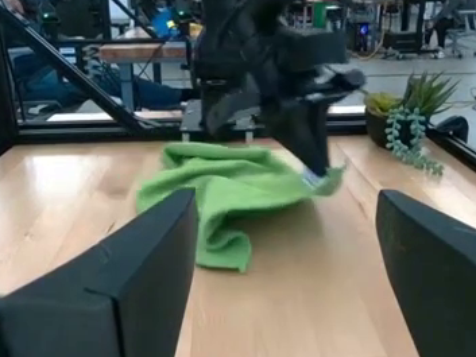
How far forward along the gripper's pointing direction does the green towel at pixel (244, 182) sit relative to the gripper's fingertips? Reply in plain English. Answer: The forward distance from the fingertips along the tool axis to the green towel at pixel (244, 182) is 393 millimetres.
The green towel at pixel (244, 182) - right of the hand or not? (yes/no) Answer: no
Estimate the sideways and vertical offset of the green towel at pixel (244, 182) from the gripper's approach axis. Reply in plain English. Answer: The in-plane displacement from the gripper axis to the green towel at pixel (244, 182) amounts to 17 millimetres to the left and 181 millimetres down.
